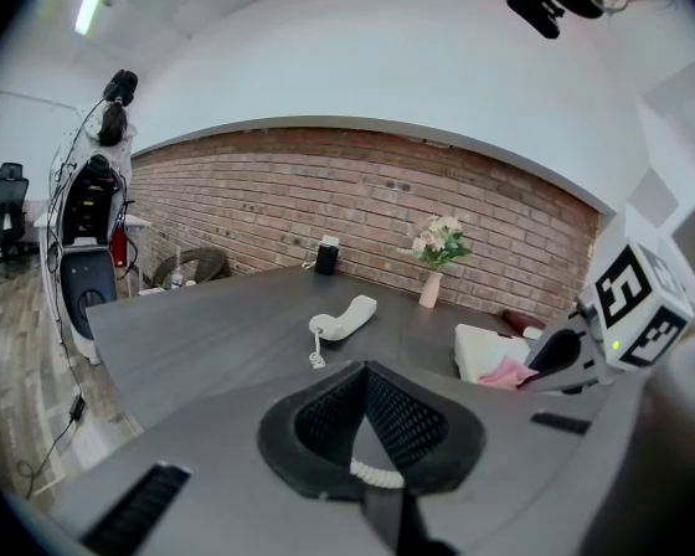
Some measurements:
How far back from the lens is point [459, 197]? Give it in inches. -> 26.8 in or so.
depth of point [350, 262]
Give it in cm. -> 85.9 cm from the camera.
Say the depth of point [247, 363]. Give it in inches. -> 8.7 in, roughly.
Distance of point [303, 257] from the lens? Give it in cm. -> 92.1 cm, roughly.
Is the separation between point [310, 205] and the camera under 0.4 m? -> Nope.
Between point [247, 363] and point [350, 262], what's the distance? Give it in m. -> Approximately 0.679 m.
